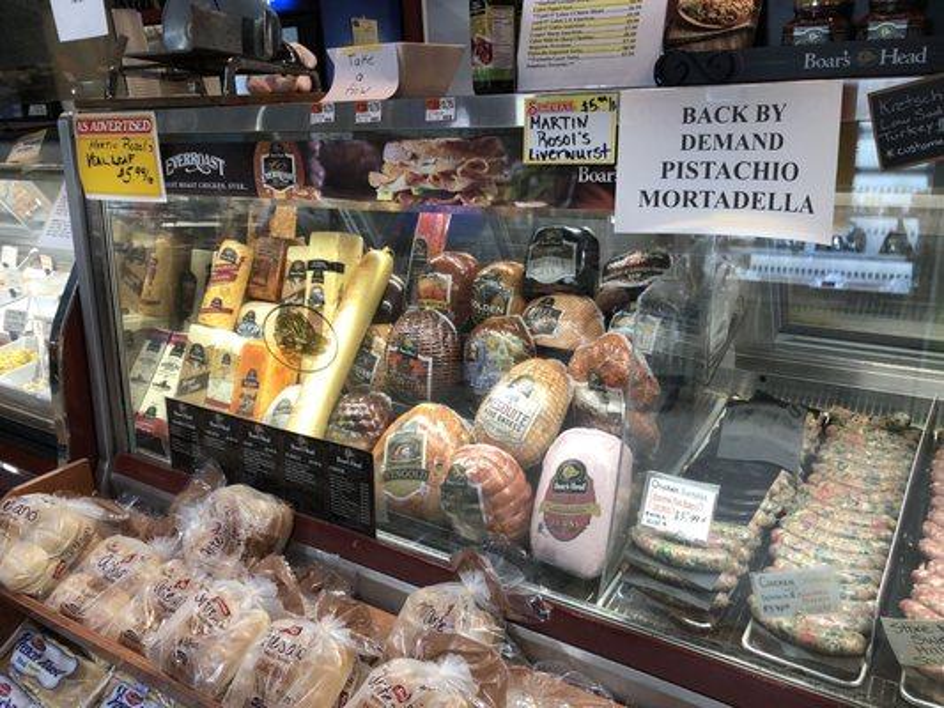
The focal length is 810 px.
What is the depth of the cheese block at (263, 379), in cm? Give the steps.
Edge pixels: (275, 357), (230, 408)
Physical size ≈ 15.4 cm
Size in the image = √((275 − 230)² + (408 − 357)²) = 68 px
Depth = focal length × physical size / size in the image = 810 × 15.4 / 68 = 183.4 cm
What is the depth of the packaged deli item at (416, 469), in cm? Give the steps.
Edge pixels: (423, 402), (423, 519)
Physical size ≈ 21.9 cm
Size in the image = 519 − 402 = 117 px
Depth = focal length × physical size / size in the image = 810 × 21.9 / 117 = 151.6 cm
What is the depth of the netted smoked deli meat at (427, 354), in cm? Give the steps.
Edge pixels: (417, 305), (417, 403)
Physical size ≈ 20.6 cm
Size in the image = 403 − 305 = 98 px
Depth = focal length × physical size / size in the image = 810 × 20.6 / 98 = 170.3 cm
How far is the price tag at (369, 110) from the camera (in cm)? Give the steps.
Edge pixels: (354, 112), (382, 112)
Physical size ≈ 4.6 cm
Size in the image = 382 − 354 = 28 px
Depth = focal length × physical size / size in the image = 810 × 4.6 / 28 = 133.1 cm
